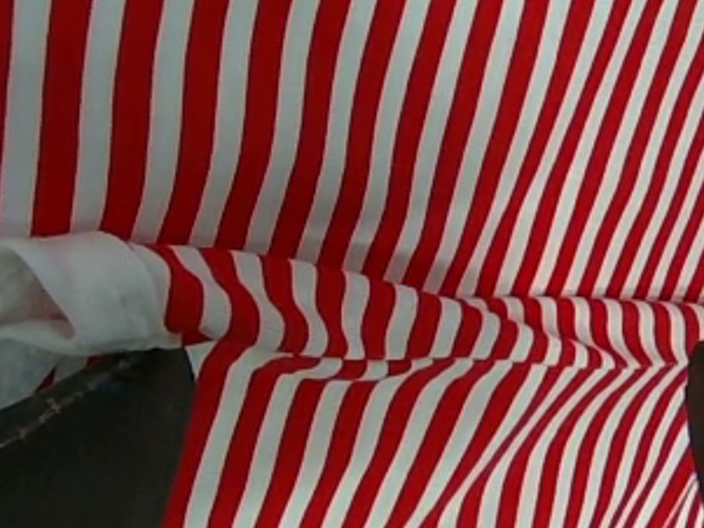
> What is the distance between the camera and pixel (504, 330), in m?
0.185 m
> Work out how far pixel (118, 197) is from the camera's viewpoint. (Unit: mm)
139 mm
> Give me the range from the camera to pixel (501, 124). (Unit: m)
0.166 m
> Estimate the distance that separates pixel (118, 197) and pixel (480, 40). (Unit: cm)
6.5 cm
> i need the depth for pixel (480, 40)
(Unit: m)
0.155 m
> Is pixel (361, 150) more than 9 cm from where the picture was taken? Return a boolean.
true
